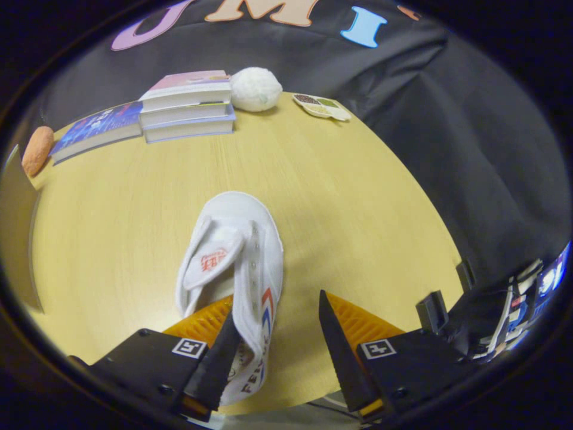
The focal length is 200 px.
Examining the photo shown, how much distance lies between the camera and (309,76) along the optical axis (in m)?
0.558

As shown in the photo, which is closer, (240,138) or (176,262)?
(176,262)

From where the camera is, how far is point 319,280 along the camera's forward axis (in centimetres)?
20.8

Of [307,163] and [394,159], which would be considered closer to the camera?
[307,163]

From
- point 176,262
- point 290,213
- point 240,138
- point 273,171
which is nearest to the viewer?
point 176,262

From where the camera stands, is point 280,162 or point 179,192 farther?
point 280,162

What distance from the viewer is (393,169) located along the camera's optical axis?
39.6 cm

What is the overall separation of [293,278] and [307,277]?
16mm

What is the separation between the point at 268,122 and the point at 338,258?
362 millimetres

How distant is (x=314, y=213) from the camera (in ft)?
0.872

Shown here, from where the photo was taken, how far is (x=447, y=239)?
0.302m

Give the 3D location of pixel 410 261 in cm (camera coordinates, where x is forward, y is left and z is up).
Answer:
(25.1, -19.1, -8.0)

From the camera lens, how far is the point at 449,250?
28.7 centimetres

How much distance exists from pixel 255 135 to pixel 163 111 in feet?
0.620

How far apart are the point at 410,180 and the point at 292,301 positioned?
40.4 cm

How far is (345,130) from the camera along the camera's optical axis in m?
0.461

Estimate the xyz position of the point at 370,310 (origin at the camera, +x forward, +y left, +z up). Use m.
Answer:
(0.194, -0.101, -0.132)

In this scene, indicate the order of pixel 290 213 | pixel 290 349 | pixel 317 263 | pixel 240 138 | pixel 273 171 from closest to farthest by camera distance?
pixel 290 349 < pixel 317 263 < pixel 290 213 < pixel 273 171 < pixel 240 138

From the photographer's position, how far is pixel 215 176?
269 millimetres

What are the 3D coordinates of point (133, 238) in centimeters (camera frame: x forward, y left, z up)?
(18.4, 18.7, -3.0)

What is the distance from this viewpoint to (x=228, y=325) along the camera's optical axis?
0.093 m

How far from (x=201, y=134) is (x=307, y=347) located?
1.346ft

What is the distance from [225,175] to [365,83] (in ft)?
2.542
